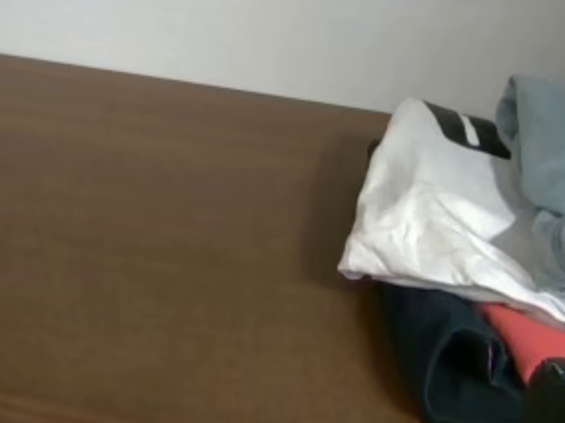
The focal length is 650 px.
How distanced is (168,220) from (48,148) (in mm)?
122

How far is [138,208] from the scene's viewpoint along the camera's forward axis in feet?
1.407

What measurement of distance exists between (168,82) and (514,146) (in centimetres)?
32.1

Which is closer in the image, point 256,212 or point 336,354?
point 336,354

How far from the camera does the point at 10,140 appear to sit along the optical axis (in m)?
0.469

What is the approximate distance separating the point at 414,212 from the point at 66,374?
0.638 feet

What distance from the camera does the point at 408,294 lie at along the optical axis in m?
0.344

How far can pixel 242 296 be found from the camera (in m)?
0.376

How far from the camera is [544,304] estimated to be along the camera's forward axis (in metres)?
0.318

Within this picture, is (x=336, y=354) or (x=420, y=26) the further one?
(x=420, y=26)

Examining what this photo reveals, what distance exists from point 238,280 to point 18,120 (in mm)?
242

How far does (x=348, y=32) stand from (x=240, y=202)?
0.735ft

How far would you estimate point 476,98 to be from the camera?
628 mm

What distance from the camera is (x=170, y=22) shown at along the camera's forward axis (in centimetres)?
58.3

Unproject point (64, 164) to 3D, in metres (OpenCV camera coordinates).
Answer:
(-0.158, -0.034, 0.457)

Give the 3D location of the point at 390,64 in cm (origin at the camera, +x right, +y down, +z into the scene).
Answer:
(10.0, -13.8, 60.8)

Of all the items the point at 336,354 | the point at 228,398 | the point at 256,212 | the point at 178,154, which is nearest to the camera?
the point at 228,398

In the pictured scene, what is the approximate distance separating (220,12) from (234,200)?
0.212 meters

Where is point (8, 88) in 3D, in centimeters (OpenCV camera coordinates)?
(-23.9, -10.7, 54.0)

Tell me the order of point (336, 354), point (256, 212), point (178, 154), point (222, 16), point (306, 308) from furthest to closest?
1. point (222, 16)
2. point (178, 154)
3. point (256, 212)
4. point (306, 308)
5. point (336, 354)

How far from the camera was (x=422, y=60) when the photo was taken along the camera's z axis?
60.5 cm

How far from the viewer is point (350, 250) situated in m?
0.361

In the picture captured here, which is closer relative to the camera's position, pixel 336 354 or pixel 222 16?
pixel 336 354
